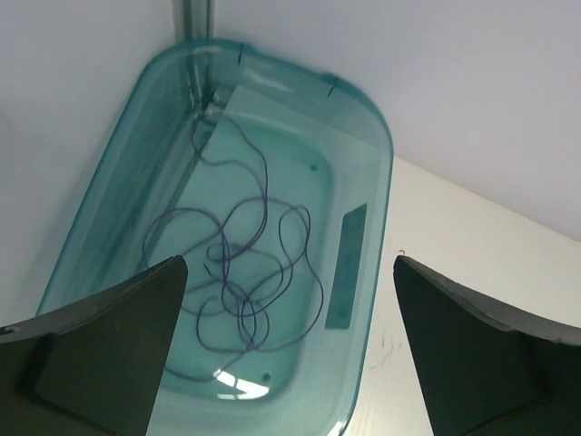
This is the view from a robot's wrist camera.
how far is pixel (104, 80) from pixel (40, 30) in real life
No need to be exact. 3 inches
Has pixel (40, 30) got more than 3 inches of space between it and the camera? yes
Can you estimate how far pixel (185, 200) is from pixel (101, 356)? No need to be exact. 12 inches
